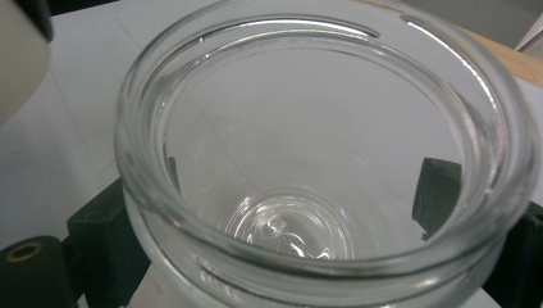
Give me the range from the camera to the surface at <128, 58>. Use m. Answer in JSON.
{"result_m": 0.308}
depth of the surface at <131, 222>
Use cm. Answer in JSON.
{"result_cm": 6.9}
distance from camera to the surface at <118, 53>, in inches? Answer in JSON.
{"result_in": 12.3}
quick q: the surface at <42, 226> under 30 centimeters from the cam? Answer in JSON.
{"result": true}
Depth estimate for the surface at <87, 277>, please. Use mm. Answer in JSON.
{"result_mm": 62}
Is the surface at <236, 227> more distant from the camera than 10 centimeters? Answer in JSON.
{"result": true}
